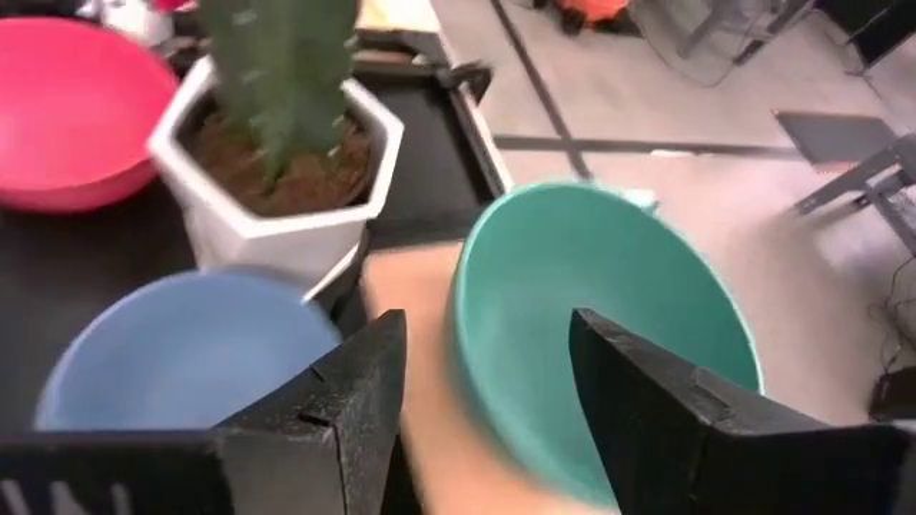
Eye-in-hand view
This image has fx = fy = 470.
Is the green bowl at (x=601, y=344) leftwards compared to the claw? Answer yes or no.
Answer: No.
